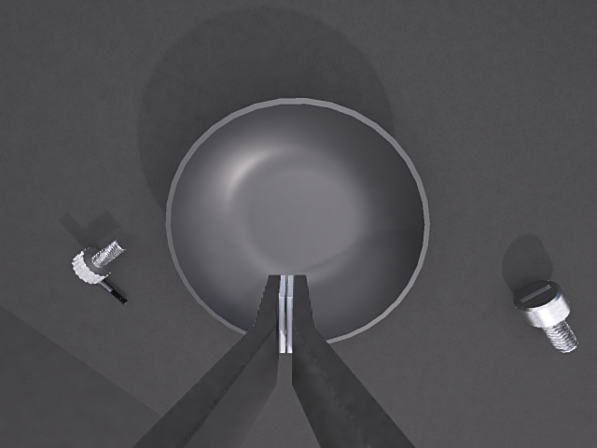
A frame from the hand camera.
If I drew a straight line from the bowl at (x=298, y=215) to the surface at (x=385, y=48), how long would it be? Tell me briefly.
Close to 4.6 inches.
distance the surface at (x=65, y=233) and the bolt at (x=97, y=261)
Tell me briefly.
It's about 1.4 inches.
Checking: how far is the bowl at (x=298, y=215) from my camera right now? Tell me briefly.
Approximately 10.8 inches.
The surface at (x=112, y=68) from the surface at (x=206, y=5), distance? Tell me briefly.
About 2.8 inches.
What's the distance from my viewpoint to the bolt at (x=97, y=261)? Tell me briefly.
I'd estimate 10.9 inches.
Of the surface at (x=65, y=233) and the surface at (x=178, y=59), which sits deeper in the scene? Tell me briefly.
Looks like the surface at (x=65, y=233).
